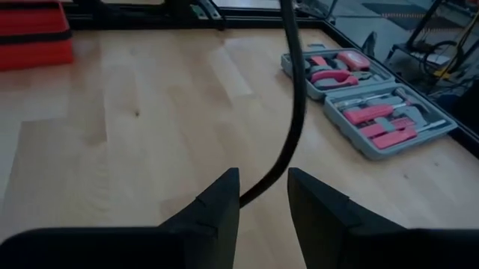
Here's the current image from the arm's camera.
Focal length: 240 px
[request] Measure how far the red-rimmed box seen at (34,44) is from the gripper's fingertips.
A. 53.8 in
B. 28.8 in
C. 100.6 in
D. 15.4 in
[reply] D
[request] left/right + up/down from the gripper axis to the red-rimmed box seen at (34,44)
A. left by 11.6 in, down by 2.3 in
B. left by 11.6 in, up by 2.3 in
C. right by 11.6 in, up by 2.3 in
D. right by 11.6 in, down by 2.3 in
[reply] B
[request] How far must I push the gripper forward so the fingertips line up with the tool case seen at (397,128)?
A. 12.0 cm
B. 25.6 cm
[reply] B
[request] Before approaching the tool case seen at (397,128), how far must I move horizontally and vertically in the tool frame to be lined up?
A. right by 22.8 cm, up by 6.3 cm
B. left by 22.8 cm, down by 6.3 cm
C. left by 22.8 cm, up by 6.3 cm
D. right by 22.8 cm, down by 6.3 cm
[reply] D
